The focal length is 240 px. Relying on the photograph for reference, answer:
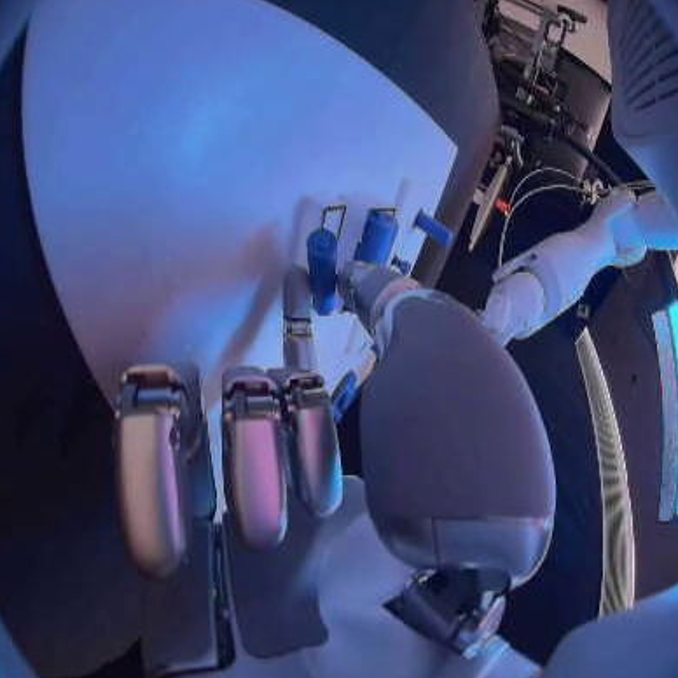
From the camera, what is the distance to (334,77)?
3.37 inches

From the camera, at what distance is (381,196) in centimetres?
17.3

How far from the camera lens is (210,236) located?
8.4 centimetres

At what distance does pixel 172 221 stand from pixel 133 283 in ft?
0.07

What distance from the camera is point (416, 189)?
218 mm

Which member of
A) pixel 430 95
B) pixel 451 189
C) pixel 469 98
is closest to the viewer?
pixel 430 95

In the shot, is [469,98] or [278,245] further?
[469,98]

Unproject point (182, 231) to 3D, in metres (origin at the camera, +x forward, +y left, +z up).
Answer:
(0.073, 0.058, 0.032)

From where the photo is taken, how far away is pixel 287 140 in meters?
0.09

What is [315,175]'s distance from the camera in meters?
0.11

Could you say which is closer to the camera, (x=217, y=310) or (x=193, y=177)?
(x=193, y=177)

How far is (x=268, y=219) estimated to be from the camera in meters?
0.10

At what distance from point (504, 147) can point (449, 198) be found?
1.18m

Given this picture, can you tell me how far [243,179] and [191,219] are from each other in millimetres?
25

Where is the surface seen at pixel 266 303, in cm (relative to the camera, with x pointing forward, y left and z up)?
(13.2, 4.2, 1.7)

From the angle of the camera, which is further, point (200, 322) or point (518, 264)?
point (518, 264)

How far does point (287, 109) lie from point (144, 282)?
3.09 inches

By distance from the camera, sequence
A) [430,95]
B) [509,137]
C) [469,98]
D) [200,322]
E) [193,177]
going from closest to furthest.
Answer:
[193,177] < [200,322] < [430,95] < [469,98] < [509,137]

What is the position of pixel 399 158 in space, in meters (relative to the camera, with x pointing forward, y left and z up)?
(0.164, -0.048, 0.116)

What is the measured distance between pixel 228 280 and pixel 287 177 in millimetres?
48

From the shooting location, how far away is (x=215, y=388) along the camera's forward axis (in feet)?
0.42

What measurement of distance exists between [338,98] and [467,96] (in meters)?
0.24

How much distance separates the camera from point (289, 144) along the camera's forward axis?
9.0cm
